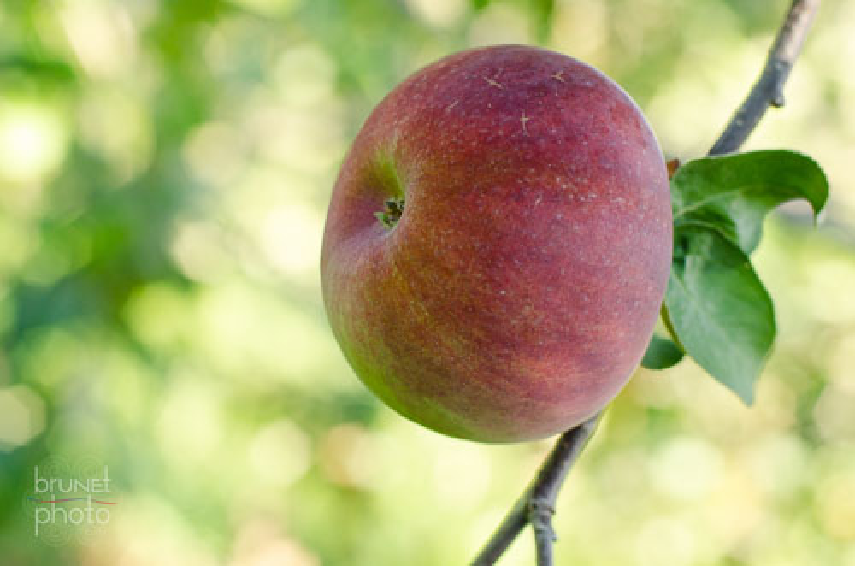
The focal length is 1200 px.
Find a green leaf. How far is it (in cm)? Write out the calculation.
Position in the image: (720, 308)
Endpoints: (689, 226), (751, 400)
Apparent span = √((751 − 689)² + (400 − 226)²) = 185 px
Real span ≈ 4.2 cm
Distance from the camera = focal length × real span ÷ apparent span = 1200 × 4.2 ÷ 185 = 27.2 cm
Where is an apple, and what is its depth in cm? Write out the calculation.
Position in the image: (500, 245)
Endpoints: (462, 436), (537, 50)
Apparent span = √((537 − 462)² + (436 − 50)²) = 393 px
Real span ≈ 7.5 cm
Distance from the camera = focal length × real span ÷ apparent span = 1200 × 7.5 ÷ 393 = 22.9 cm
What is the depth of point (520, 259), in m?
0.218
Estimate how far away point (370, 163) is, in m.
0.250
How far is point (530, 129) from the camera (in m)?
0.224
